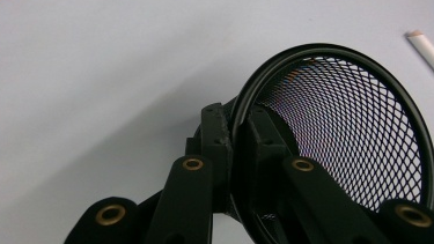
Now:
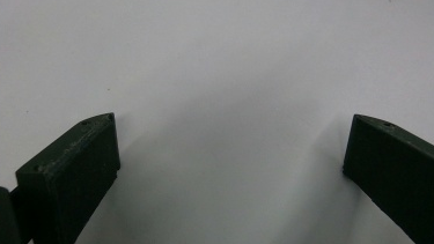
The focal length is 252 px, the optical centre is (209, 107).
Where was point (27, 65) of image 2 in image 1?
out of view
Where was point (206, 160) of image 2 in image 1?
out of view
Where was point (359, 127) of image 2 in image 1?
on the gripper
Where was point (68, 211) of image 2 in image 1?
on the gripper
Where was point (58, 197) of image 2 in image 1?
on the gripper
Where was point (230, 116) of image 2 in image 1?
out of view
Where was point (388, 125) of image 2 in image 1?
on the gripper
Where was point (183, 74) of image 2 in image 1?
out of view
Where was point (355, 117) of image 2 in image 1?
on the gripper
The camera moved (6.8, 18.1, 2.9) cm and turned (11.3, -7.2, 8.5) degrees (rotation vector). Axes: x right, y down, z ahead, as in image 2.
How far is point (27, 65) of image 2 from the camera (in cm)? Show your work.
Match in image 1: out of view, so can't triangulate
Depth: about 12.4 cm
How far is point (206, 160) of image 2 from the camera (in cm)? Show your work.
Match in image 1: out of view, so can't triangulate
Depth: about 10.4 cm
